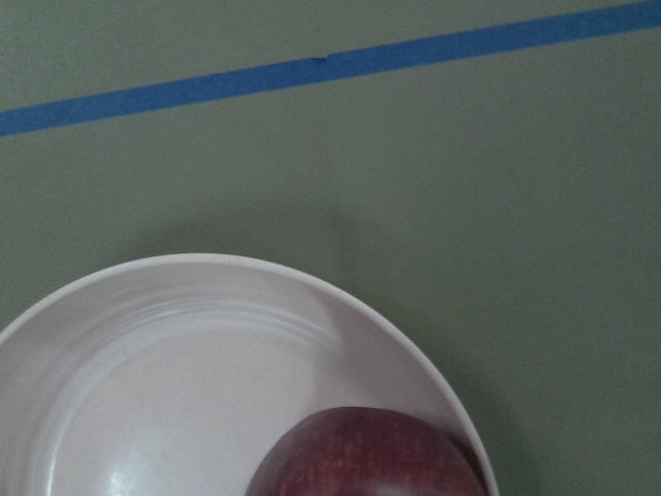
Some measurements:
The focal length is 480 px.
Query: Checking: how far is the surface at (132, 136) from my camera right now?
Result: The depth is 18.7 cm.
Query: Let me know the depth of the surface at (310, 66).
Result: I'd estimate 18.1 cm.
Query: Less than 8 cm from the camera: is that where the surface at (317, 122) is?
Result: nope
Query: How far into the scene is the surface at (635, 101), counting from the camera?
Result: Around 17.5 cm.
Query: Estimate the distance between the camera and the surface at (7, 475).
Result: Close to 18.2 cm.
Query: The surface at (132, 136) to the surface at (101, 247), how far?
Result: Straight line: 4.5 cm.
